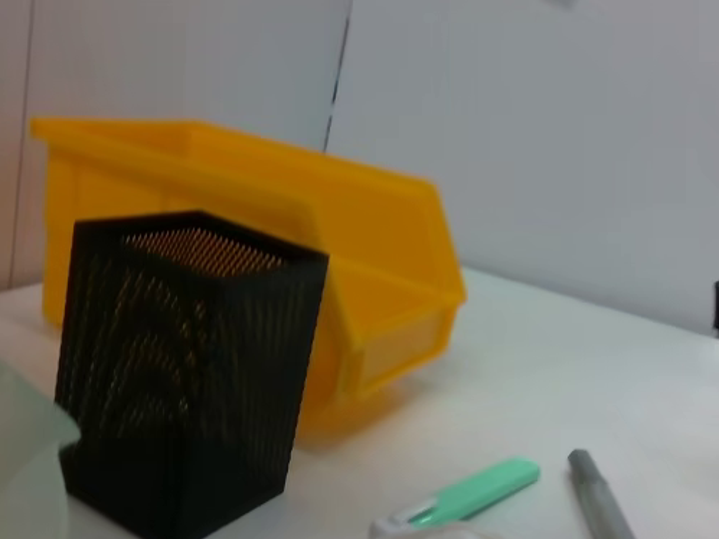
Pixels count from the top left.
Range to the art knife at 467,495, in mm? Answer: 386 mm
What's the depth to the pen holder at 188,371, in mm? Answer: 298 mm
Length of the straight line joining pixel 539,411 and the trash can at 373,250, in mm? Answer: 137 mm
